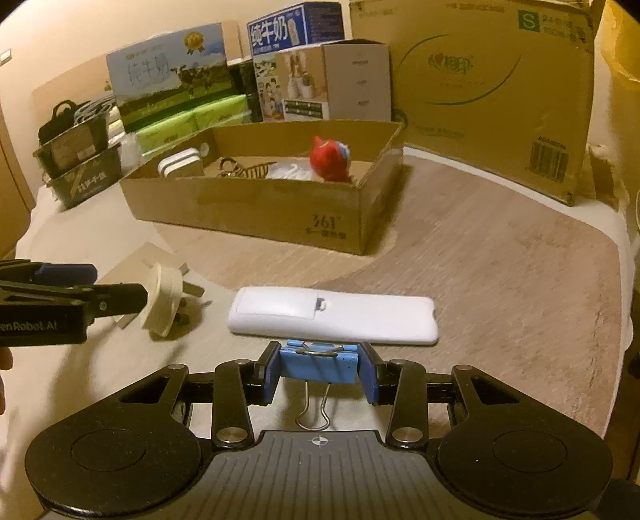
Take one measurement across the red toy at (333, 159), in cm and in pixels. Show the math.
Actual span: about 4.3 cm
Endpoints: (309, 159), (350, 159)
Span in pixels = 350 - 309 = 41 px
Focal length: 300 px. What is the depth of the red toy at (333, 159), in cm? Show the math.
Distance from the camera = focal length * actual span / span in pixels = 300 * 4.3 / 41 = 31.5 cm
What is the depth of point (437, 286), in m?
0.22
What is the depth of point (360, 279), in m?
0.23
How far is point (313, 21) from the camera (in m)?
0.38
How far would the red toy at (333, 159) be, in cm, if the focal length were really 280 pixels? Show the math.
Distance from the camera = focal length * actual span / span in pixels = 280 * 4.3 / 41 = 29.4 cm
